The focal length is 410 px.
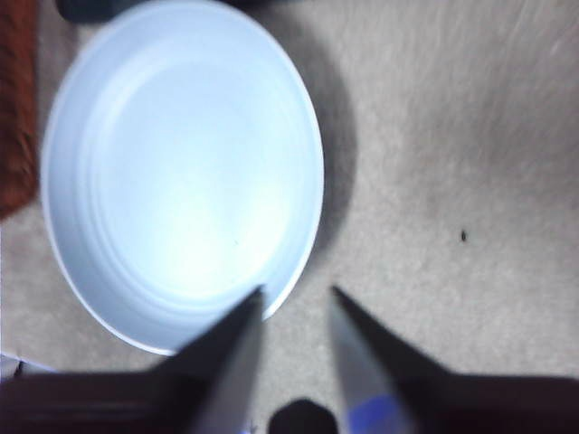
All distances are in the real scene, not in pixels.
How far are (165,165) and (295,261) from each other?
0.114 m

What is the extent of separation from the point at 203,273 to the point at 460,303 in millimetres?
148

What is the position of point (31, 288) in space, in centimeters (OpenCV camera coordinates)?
(-21.1, 5.8, 32.6)

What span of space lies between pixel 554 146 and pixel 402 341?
13.3 cm

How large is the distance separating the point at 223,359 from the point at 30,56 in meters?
0.322

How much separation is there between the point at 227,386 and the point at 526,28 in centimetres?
19.1

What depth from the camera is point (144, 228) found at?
26.8 cm

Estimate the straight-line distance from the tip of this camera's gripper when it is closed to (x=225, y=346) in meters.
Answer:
0.038

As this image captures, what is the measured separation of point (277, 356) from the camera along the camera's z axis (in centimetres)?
23.4

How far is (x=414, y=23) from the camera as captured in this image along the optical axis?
199 mm

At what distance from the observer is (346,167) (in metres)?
0.214

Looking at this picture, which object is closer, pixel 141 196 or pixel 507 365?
pixel 507 365

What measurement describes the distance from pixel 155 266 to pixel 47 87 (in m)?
0.167

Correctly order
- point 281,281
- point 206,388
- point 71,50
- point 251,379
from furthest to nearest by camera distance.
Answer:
1. point 71,50
2. point 281,281
3. point 251,379
4. point 206,388

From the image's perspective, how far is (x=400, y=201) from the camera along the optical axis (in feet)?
0.665

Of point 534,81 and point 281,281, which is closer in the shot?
point 534,81

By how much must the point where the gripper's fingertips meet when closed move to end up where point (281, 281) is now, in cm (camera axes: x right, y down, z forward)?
(-0.9, 0.5, 9.0)

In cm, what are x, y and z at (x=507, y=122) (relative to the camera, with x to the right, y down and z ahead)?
(9.4, -4.2, 18.3)

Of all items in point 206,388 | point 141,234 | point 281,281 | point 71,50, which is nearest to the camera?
point 206,388

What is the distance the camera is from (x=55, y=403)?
0.174ft

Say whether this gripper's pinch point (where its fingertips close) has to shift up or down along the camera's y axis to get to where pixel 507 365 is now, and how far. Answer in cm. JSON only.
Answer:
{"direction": "down", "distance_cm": 3.8}

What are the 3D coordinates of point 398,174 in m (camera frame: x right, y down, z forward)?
(0.051, -0.021, 0.203)

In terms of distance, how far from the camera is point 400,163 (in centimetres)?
20.2

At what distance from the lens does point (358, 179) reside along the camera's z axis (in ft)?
0.694

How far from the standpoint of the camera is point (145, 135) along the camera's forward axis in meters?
0.268

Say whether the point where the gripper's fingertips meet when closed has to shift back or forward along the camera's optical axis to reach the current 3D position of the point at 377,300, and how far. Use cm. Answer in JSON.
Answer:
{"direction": "forward", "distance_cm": 8.5}

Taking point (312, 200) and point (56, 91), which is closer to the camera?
point (312, 200)
